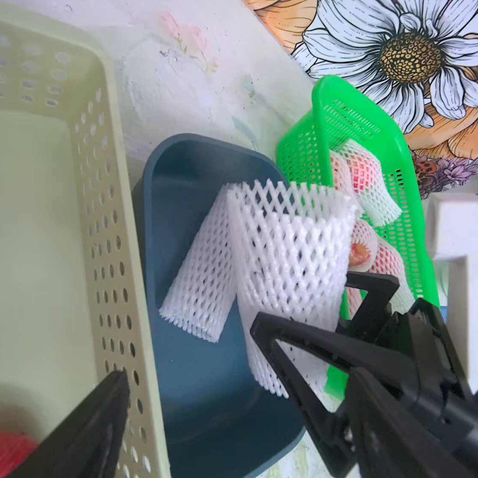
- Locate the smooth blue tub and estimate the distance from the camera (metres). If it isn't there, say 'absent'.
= (195,403), 0.254 m
